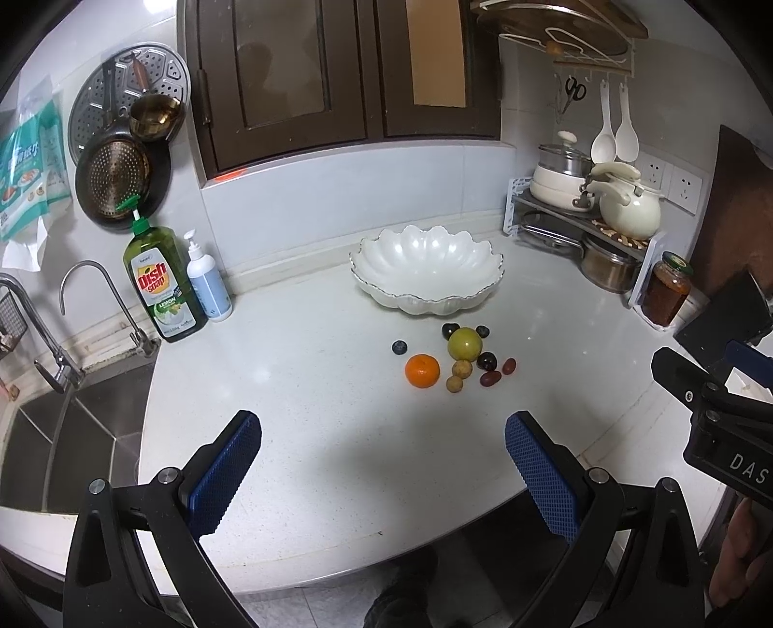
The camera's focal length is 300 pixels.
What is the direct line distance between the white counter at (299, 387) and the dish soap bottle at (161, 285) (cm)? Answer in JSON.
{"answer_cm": 32.3}
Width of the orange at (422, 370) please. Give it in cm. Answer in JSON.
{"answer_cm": 4.7}
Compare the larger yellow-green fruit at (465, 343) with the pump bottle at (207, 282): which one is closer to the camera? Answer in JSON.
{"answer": "larger yellow-green fruit"}
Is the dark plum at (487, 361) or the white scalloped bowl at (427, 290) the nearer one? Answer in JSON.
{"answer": "dark plum"}
